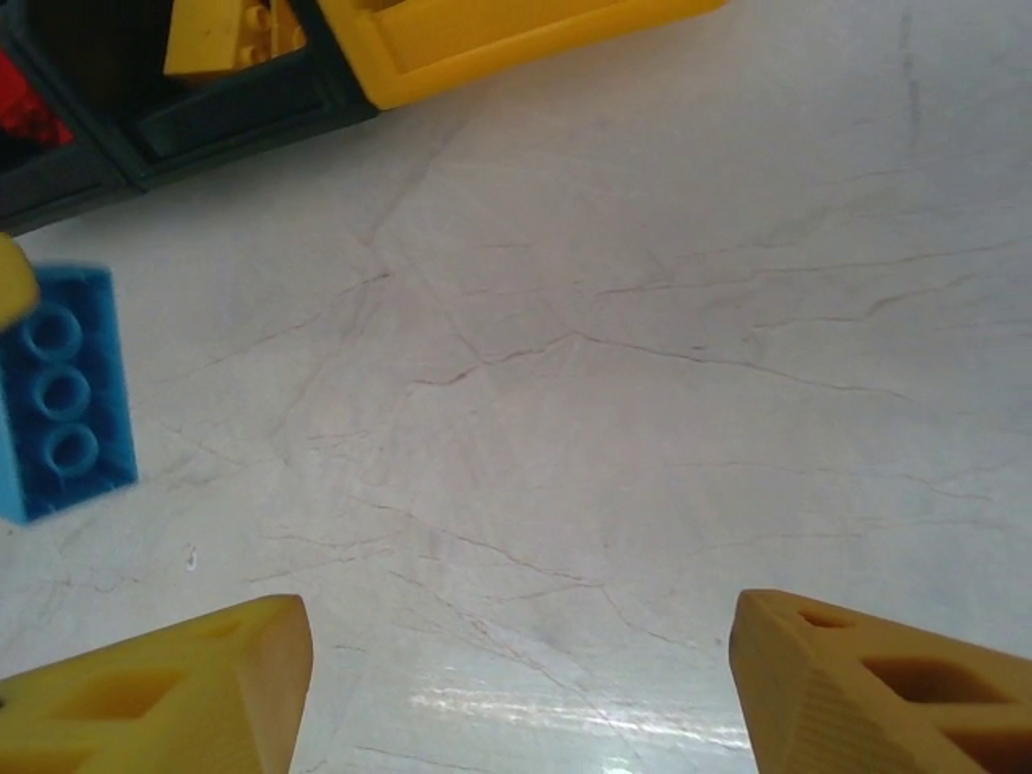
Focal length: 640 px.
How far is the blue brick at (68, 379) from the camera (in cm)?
16.7
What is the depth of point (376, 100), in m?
0.220
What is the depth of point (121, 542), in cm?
30.6
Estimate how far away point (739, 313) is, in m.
0.200
